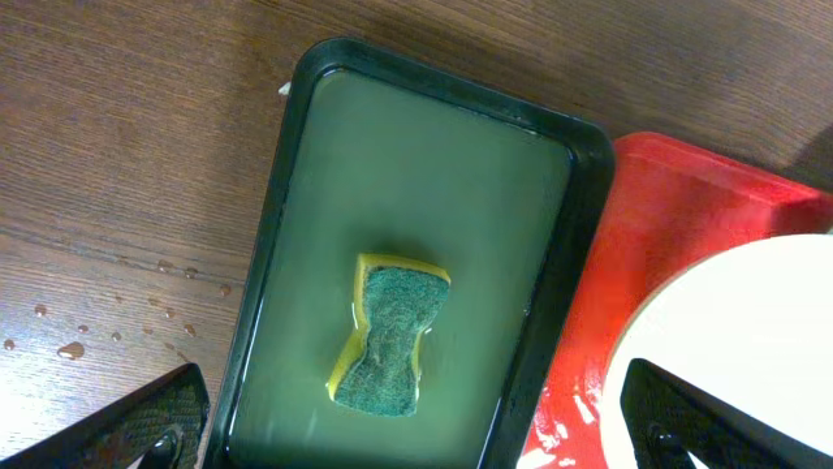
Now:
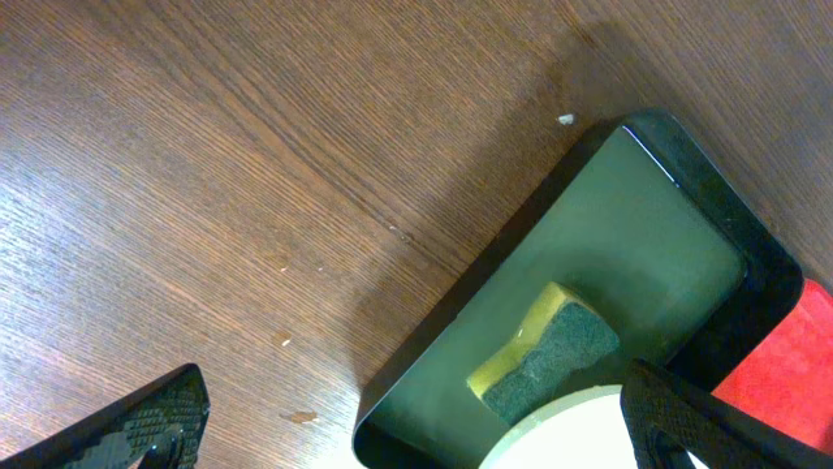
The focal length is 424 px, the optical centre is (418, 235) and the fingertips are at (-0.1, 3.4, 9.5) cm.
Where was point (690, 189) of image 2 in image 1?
[448, 98]
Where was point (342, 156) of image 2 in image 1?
[79, 225]
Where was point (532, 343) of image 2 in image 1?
[366, 323]
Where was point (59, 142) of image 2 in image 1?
out of view
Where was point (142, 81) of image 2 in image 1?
out of view
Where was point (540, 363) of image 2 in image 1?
[378, 340]
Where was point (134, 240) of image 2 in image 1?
out of view
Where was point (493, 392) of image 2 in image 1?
[343, 388]
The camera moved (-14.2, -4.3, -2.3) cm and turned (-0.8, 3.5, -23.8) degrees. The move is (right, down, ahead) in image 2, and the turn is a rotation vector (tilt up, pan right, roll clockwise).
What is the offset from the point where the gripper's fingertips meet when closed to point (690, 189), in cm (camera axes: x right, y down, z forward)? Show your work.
In image 1: (448, 98)
Lens distortion: small
Corrected for the turn = (448, 98) rotated by (0.8, -3.5, 23.8) degrees = (477, 111)
Shift in x = 477 − 690 = -213 px
Pixels from centre = 477 − 418 = 59 px
Depth = (focal length × move right − pixels from centre × move ahead) ÷ shift = (424 × (-14.2) − 59 × (-2.3)) ÷ (-213) = (-6020.8 − (-135.7)) ÷ (-213) = -5885.1 ÷ (-213) = 27.6 cm
Right of the camera ≈ 17.9 cm
Down from the camera ≈ -3.0 cm
From the fingertips = (right, down, depth) − fingertips = (17.9, -3.0, 27.6) − (-0.1, 3.4, 9.5) = (18.0, -6.4, 18.1) cm
Between the fingers? no
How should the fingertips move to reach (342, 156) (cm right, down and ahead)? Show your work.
In image 1: (79, 225)
Lens distortion: small
Corrected for the turn = (79, 225) rotated by (0.8, -3.5, 23.8) degrees = (71, 70)
Shift in x = 71 − 342 = -271 px
Pixels from centre = 71 − 418 = -347 px
Depth = (focal length × move right − pixels from centre × move ahead) ÷ shift = (424 × (-14.2) − (-347) × (-2.3)) ÷ (-271) = (-6020.8 − 798.1) ÷ (-271) = -6818.9 ÷ (-271) = 25.2 cm
Right of the camera = (x − centre x) × depth ÷ focal length = (342 − 418) × 25.2 ÷ 424 = -4.5 cm
Down from the camera = (y − centre y) × depth ÷ focal length = (156 − 235) × 25.2 ÷ 424 = -4.7 cm
From the fingertips = (right, down, depth) − fingertips = (-4.5, -4.7, 25.2) − (-0.1, 3.4, 9.5) = (-4.4, -8.1, 15.7) cm
Between the fingers? no
